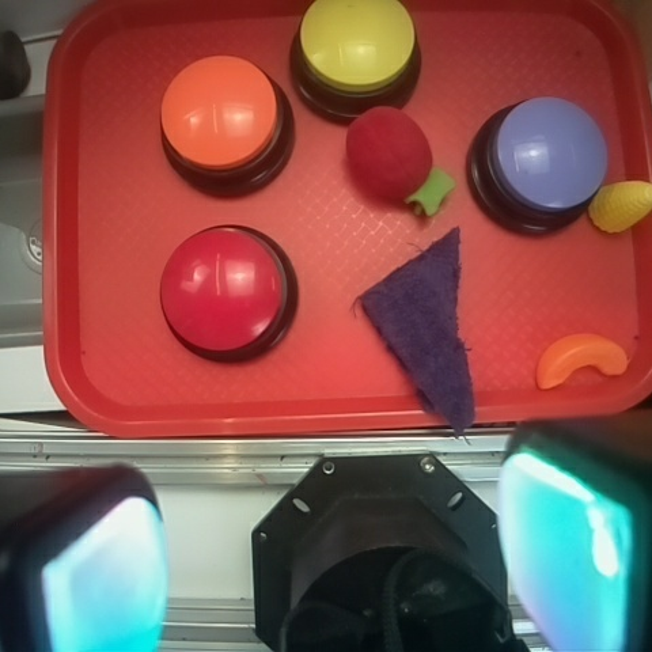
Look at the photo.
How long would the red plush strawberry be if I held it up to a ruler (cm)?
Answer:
7.2
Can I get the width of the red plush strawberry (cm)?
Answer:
4.5
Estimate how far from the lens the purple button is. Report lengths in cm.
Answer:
26.2
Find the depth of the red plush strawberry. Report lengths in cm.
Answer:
25.8
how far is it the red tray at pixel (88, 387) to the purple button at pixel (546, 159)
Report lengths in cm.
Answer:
32.0
